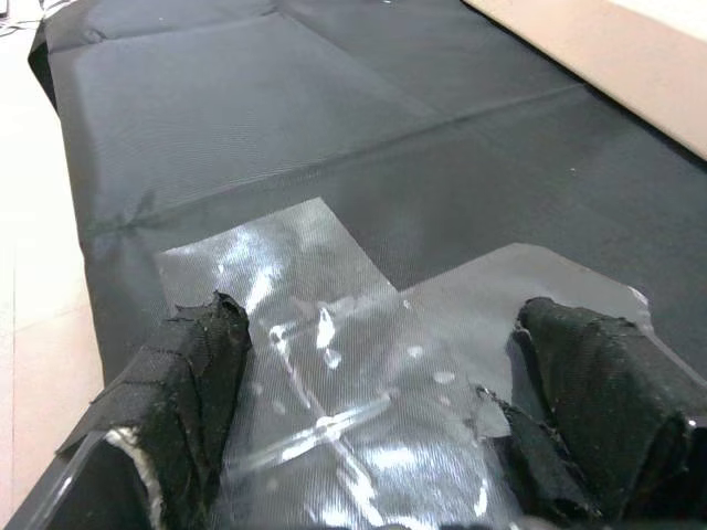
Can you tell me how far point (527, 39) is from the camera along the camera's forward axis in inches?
10.35

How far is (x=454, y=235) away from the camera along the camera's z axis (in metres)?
0.142

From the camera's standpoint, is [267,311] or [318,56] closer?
[267,311]

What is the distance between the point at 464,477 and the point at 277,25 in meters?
0.287

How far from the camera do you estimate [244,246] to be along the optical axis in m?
0.140

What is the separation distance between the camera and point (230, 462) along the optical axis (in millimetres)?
87

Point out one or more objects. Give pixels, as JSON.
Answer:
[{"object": "clear crinkled plastic film", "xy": [365, 387]}]

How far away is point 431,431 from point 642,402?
0.042 meters

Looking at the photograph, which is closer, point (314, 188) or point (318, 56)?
point (314, 188)

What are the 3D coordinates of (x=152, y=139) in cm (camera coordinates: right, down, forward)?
(-8.8, -5.4, 19.1)

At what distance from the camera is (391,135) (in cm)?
18.9

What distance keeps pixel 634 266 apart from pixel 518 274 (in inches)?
1.43

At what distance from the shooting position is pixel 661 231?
5.63 inches

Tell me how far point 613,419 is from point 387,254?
3.08 inches

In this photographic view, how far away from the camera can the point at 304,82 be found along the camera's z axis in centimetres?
22.8

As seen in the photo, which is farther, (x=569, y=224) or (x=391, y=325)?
(x=569, y=224)

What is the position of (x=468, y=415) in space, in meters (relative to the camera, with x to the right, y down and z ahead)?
(0.024, 0.032, 0.095)

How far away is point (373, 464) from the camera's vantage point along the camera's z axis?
8.8cm
